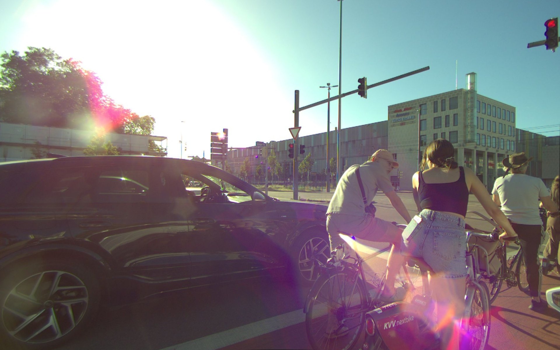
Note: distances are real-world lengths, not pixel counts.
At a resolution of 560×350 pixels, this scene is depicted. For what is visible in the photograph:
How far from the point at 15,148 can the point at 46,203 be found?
47938 millimetres

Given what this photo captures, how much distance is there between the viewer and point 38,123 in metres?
38.7

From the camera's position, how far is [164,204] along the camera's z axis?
3.05m

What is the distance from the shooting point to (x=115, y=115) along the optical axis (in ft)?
172

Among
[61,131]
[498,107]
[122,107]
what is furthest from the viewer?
[498,107]

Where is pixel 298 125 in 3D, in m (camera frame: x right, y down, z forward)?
(0.94, -2.76, 16.14)

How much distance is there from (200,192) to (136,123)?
220 feet

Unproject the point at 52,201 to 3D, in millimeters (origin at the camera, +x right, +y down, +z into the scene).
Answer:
(-2032, 209, 2544)

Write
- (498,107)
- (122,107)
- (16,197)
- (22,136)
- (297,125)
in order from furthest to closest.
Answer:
(498,107)
(122,107)
(22,136)
(297,125)
(16,197)

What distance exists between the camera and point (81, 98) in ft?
153

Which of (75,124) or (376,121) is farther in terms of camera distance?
(376,121)

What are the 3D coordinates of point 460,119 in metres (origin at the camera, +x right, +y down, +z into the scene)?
(37.27, -11.57, 60.17)

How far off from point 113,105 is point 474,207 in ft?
199

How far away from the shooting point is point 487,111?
220 ft

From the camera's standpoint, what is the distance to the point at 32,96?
44349mm

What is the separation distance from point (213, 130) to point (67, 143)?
74.5 feet

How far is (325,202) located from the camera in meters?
2.61

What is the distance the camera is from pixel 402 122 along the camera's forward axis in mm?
70712

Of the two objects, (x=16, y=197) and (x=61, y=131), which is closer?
(x=16, y=197)

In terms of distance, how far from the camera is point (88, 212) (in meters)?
2.47

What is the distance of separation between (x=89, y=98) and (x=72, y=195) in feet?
180

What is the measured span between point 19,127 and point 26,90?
10.7 m

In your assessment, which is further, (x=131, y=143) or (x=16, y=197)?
(x=131, y=143)
